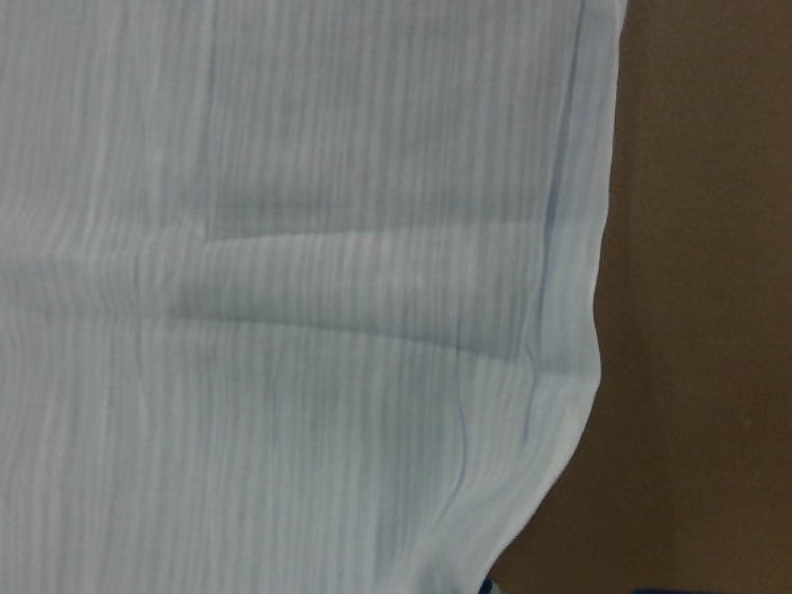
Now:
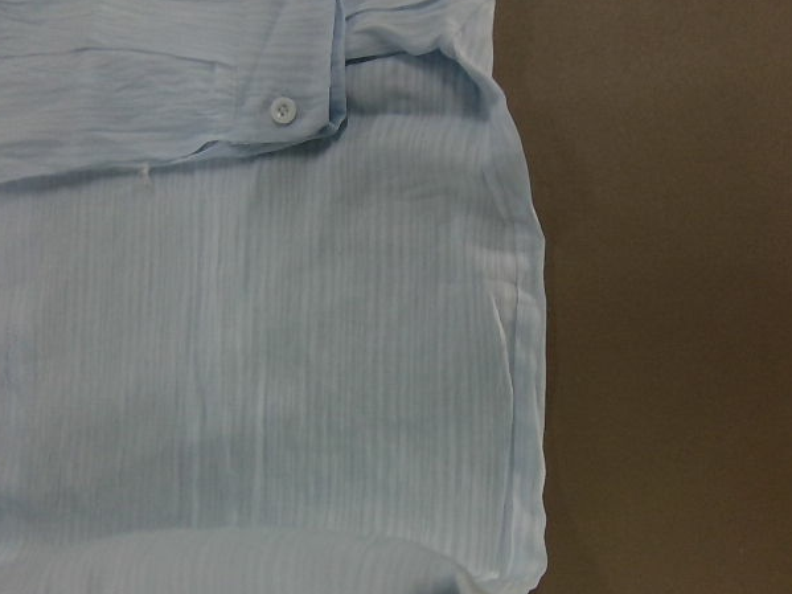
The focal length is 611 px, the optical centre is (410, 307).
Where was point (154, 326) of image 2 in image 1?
out of view
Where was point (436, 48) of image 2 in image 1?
out of view
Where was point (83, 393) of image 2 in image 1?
out of view
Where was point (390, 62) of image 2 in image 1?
out of view
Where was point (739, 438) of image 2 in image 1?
out of view
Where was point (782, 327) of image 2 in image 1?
out of view
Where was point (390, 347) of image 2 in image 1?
out of view
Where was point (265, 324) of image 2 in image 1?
out of view
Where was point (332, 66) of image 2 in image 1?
out of view
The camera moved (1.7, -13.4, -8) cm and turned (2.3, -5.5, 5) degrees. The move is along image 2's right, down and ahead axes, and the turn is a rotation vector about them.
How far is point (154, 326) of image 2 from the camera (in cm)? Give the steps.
Same point in image 1: out of view, so can't triangulate
Estimated depth ≈ 30.6 cm
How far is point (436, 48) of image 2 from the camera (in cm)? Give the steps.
Same point in image 1: out of view, so can't triangulate
Estimated depth ≈ 27.1 cm
